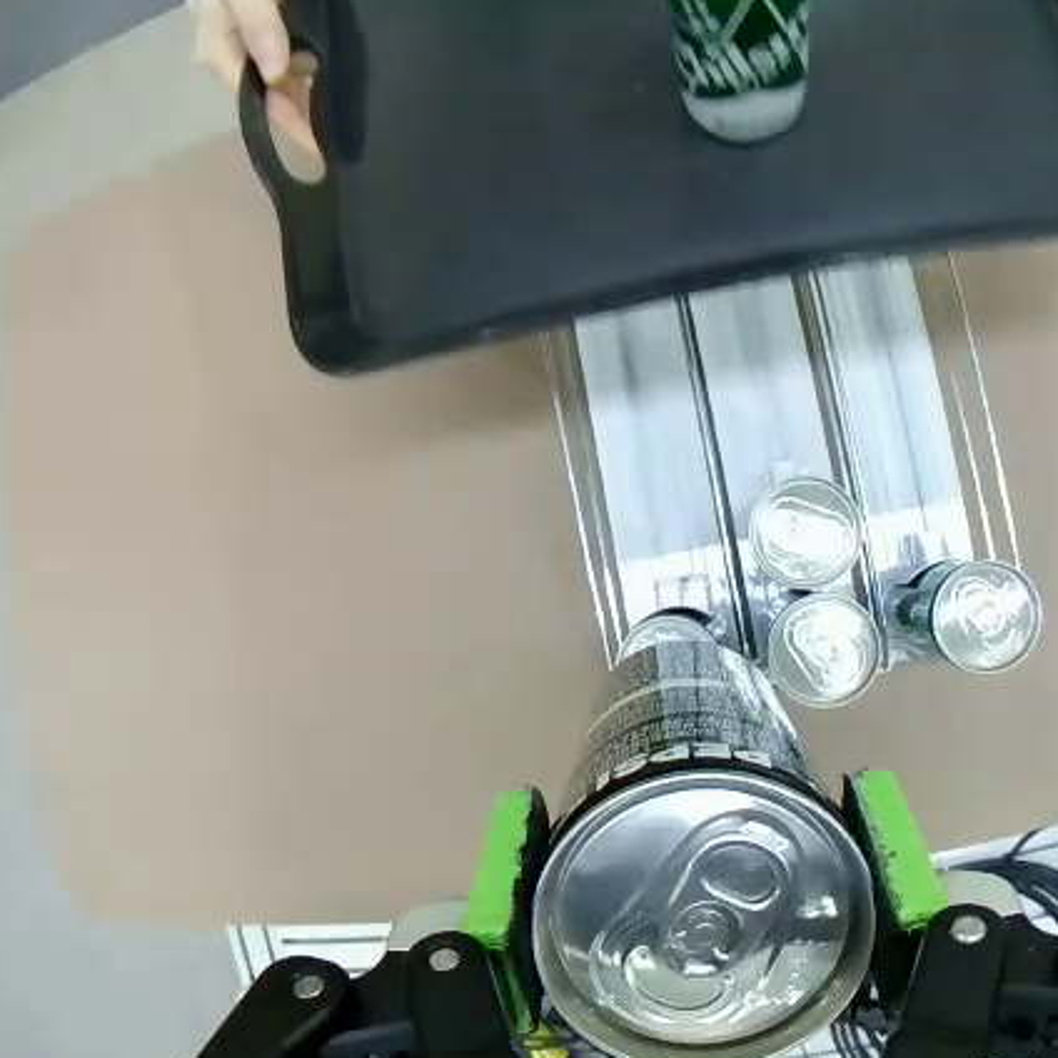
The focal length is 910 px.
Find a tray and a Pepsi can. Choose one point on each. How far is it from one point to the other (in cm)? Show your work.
Tray: pixel (532, 148), depth ≈ 38.9 cm
Pepsi can: pixel (702, 899), depth ≈ 12.8 cm
Difference across the image ≈ 25.6 cm
Depth difference = 38.9 − 12.8 = 26.1 cm
Straight-line distance = √(difference across the image² + depth difference²) = √(25.6² + 26.1²) = 36.6 cm
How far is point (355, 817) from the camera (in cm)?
57.7
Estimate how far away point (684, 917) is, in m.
0.13
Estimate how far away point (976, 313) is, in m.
0.52
